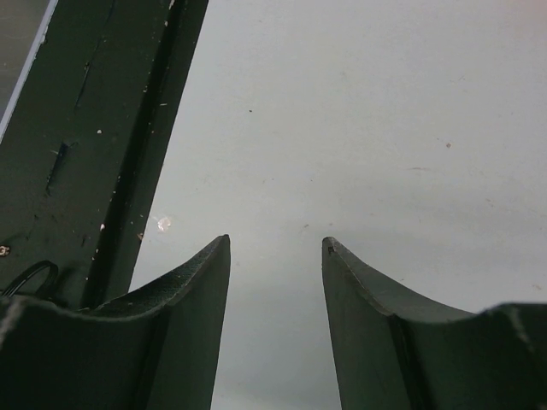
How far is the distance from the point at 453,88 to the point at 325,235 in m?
0.184

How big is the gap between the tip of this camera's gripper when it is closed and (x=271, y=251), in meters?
0.129

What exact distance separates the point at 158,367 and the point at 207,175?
0.243 meters

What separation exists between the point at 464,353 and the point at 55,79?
1.290ft

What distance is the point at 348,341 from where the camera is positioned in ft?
0.311

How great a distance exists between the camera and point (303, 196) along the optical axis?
28.7cm

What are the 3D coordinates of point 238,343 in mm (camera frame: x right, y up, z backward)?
(-31, -106, -260)

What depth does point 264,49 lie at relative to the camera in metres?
0.325

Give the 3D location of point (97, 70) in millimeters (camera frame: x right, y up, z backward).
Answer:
(-176, 133, -322)

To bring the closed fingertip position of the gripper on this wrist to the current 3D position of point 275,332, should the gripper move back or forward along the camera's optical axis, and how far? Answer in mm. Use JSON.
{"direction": "forward", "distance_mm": 111}

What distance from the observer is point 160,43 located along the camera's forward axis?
0.330 metres

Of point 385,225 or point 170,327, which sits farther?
point 385,225

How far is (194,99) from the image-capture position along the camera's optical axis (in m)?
0.315

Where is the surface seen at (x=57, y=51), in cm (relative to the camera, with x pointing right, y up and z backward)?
(-21.8, 15.5, -32.8)

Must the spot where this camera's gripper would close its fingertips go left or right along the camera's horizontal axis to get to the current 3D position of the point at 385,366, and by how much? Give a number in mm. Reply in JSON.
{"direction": "right", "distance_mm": 22}

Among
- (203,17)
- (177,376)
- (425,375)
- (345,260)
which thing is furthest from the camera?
(203,17)

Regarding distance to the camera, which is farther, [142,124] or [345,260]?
[142,124]

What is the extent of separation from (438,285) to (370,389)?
215 millimetres

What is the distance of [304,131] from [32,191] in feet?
0.811

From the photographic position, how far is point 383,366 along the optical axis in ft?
0.216

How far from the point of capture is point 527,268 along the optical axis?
26.5cm

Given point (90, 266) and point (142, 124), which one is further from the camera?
point (142, 124)

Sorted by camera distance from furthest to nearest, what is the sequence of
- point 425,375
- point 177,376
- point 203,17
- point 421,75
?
point 203,17 → point 421,75 → point 177,376 → point 425,375

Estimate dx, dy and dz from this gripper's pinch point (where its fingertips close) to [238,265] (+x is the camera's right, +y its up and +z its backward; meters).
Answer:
(-0.031, -0.031, -0.125)

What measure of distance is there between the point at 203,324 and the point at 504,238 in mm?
271

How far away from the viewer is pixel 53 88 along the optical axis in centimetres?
31.8

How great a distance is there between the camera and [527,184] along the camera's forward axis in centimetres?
28.2
